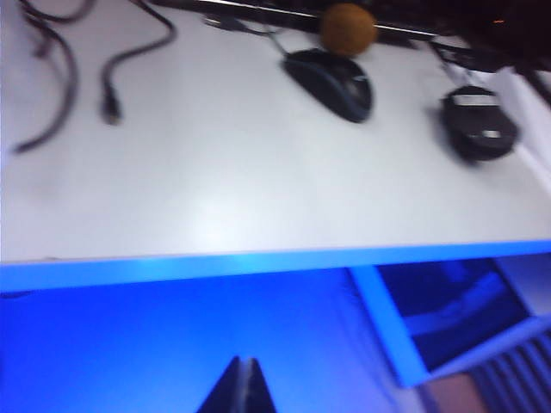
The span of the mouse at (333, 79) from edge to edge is 5.2 cm.
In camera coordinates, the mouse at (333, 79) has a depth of 37.8 cm.
